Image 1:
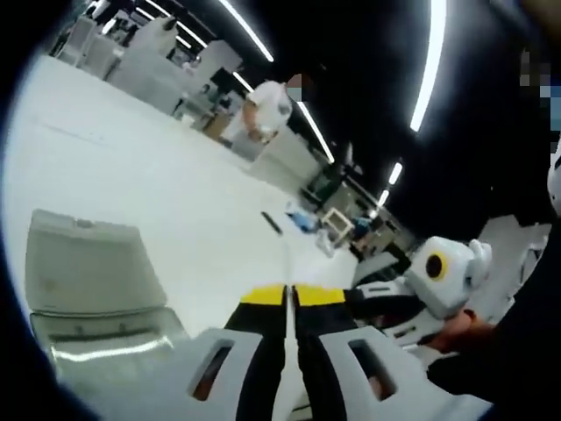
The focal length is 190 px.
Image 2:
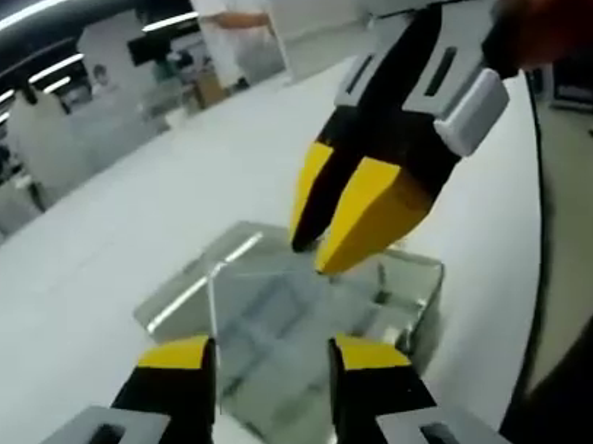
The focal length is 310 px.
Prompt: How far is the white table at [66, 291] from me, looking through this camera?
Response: 38.2 cm

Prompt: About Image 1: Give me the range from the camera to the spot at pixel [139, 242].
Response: 17.9 cm

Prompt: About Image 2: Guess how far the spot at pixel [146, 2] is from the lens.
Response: 338.1 cm

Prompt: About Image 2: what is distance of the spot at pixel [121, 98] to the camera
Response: 103.9 cm

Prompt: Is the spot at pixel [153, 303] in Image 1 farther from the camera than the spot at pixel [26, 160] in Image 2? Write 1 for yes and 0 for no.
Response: 0

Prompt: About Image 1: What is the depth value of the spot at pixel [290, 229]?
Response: 81.6 cm

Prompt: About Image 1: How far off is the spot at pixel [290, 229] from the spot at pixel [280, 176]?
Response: 62.1 cm

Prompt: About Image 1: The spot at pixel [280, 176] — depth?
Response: 135.0 cm

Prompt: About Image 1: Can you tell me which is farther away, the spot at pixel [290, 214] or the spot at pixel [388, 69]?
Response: the spot at pixel [388, 69]

